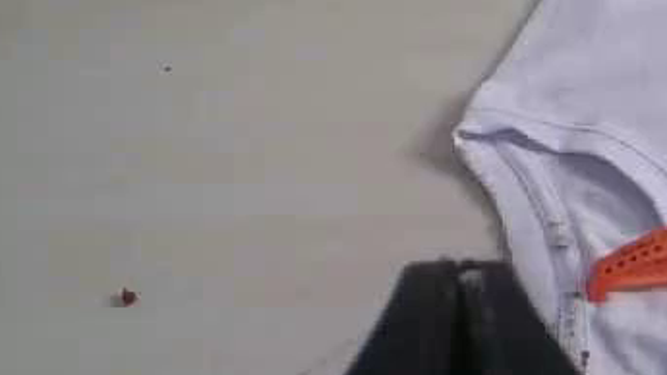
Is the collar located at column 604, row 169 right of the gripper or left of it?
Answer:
Right, I think.
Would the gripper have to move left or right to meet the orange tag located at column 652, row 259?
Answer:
Right for the orange tag located at column 652, row 259.
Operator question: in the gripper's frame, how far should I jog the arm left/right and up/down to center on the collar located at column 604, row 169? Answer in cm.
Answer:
Move 6.6 centimeters right and 10.7 centimeters down.
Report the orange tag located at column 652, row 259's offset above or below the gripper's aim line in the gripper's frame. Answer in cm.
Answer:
Move the gripper 11.1 centimeters down.
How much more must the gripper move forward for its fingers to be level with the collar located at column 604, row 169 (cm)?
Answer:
26.7 centimeters more.
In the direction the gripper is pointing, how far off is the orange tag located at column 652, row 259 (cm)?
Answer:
19.9 centimeters more.
